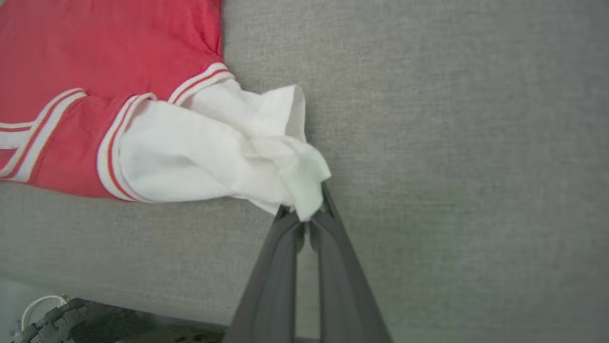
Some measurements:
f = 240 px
By my estimate, pixel (161, 263) is 150mm from the camera.
Between pixel (189, 229) and pixel (466, 144), the one that comes first in depth is pixel (466, 144).
The vector from pixel (545, 142) to pixel (189, 229) has a length of 208mm.
